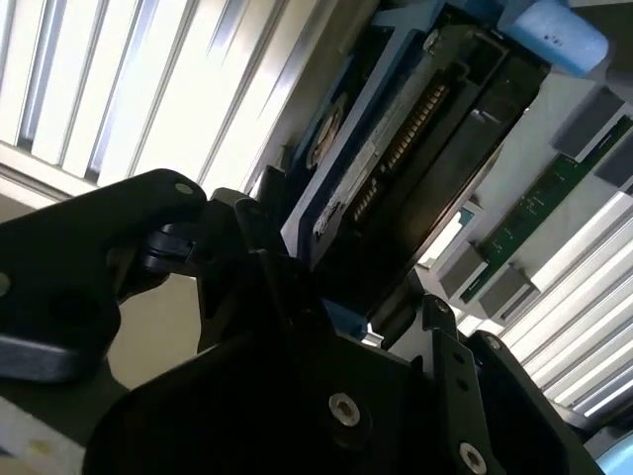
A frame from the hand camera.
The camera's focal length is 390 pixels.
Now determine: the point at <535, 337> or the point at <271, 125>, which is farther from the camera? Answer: point at <535, 337>
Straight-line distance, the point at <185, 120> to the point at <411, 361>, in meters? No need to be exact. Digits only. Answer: 0.19
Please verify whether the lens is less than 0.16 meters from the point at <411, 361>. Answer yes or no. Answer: yes
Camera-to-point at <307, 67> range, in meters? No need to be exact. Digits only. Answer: 0.21
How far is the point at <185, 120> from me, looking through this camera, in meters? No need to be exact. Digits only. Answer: 0.23
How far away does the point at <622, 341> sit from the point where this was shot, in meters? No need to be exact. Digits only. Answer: 0.32
